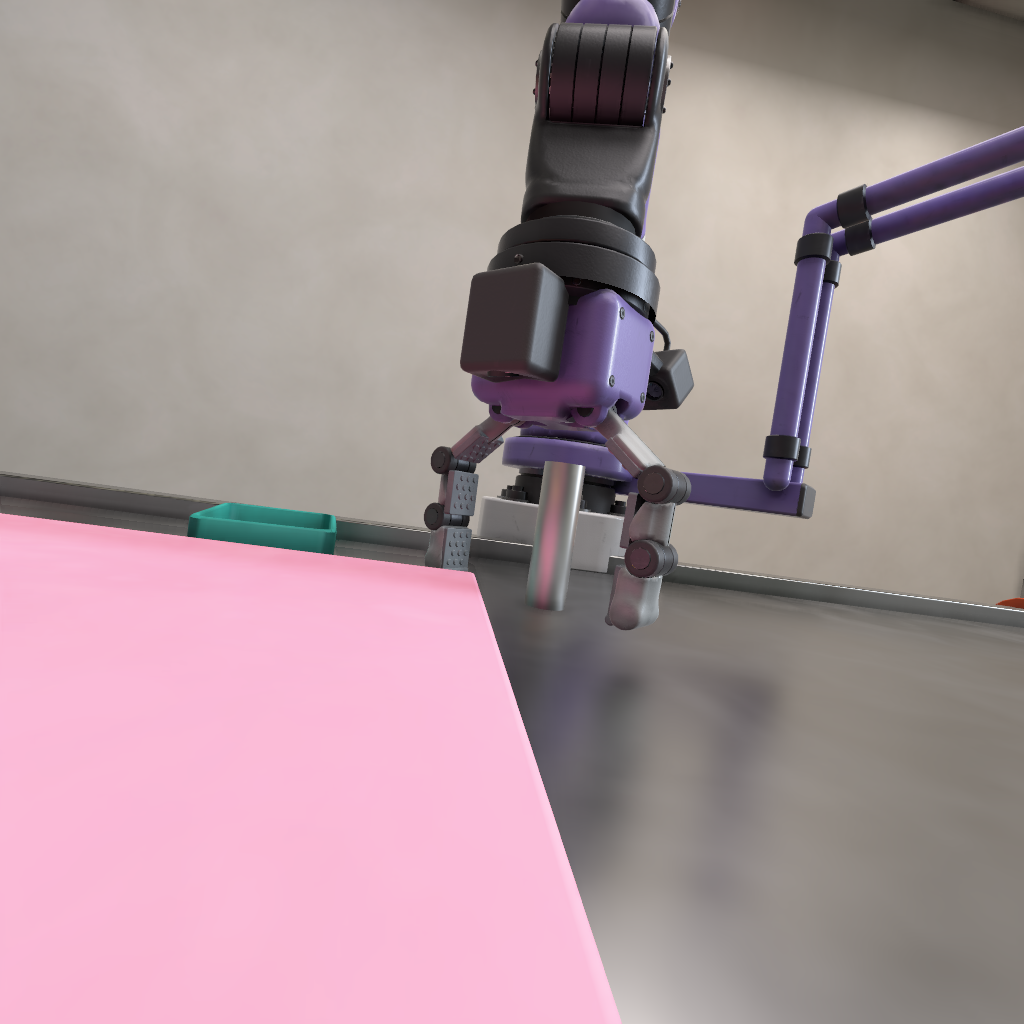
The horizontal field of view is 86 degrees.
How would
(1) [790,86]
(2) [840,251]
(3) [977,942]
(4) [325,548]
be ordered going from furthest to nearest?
(1) [790,86]
(2) [840,251]
(4) [325,548]
(3) [977,942]

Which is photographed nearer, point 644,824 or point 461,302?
point 644,824

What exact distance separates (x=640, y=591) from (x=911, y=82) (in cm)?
280.0

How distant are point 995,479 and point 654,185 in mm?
1731

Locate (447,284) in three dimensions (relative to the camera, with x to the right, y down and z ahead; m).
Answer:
(-0.217, -0.764, 1.833)

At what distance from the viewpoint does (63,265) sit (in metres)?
1.688

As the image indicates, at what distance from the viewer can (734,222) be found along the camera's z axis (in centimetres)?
194.4

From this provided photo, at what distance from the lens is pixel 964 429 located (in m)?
2.099

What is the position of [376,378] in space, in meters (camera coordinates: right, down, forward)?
(-0.452, -0.445, 1.821)

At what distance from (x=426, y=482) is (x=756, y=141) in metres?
1.681

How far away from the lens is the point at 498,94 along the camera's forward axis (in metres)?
1.821

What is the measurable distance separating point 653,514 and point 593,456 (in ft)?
0.820

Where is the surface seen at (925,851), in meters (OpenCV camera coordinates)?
(0.074, 0.060, 0.097)

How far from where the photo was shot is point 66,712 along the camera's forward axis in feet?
0.220

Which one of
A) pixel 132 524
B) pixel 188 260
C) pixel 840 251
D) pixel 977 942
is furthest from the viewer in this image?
pixel 188 260

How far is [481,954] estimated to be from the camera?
1.61 inches

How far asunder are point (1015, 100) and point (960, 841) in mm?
3108

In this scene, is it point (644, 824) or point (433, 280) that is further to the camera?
point (433, 280)

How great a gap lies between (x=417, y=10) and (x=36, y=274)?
146.8cm

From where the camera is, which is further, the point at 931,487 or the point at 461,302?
the point at 931,487

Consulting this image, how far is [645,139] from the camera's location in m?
0.209

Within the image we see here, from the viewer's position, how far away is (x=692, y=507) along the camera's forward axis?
6.499ft

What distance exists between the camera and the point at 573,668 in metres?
0.174
